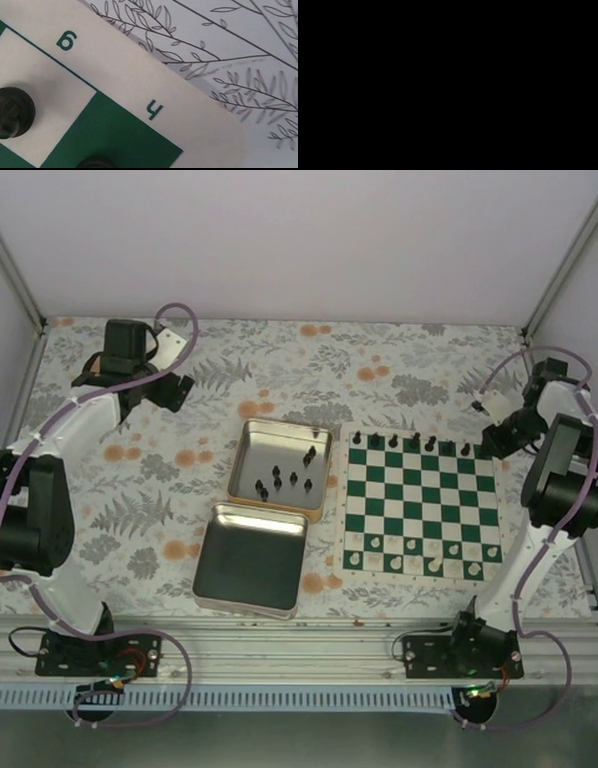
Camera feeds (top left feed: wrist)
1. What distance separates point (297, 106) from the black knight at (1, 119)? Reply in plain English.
I get 9.9 cm.
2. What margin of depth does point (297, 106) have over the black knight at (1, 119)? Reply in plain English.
Estimated 3.7 cm.
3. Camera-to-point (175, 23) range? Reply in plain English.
Around 10.7 cm.
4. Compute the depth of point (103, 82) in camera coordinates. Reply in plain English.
10.6 cm or so.
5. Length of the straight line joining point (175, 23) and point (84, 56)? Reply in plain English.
Roughly 3.2 cm.
